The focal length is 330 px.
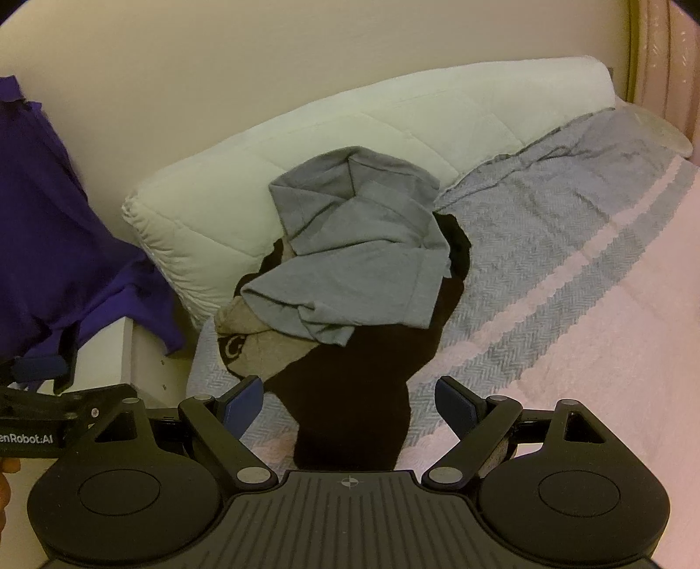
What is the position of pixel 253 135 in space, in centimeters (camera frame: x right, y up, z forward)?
(-18.0, 29.9, 50.4)

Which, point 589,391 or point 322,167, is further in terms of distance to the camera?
point 322,167

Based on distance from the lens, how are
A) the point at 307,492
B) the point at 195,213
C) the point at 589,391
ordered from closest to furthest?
the point at 307,492 → the point at 589,391 → the point at 195,213

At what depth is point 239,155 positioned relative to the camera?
1.621 ft

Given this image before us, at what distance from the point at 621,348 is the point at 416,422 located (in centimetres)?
34.9

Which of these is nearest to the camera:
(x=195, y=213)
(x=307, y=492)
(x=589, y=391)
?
(x=307, y=492)

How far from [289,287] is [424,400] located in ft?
0.801

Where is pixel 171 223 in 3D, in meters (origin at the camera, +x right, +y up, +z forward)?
(-0.323, 0.140, 0.498)

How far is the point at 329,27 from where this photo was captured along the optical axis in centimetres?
47.3

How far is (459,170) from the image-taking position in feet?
2.015

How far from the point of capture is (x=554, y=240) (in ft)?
1.743

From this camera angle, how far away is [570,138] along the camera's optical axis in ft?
2.046

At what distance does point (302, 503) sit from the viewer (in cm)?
4.9

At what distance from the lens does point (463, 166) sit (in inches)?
24.18

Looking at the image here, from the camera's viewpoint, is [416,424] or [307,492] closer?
[307,492]

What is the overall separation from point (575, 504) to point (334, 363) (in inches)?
15.68

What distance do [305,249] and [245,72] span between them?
379mm

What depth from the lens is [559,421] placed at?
7.1 centimetres

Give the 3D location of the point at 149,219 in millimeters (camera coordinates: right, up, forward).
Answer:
(-367, 150, 487)

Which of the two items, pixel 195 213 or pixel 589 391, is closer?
pixel 589 391

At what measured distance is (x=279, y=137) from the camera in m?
0.503

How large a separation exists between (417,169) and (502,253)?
221 mm

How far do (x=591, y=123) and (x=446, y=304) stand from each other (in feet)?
2.458
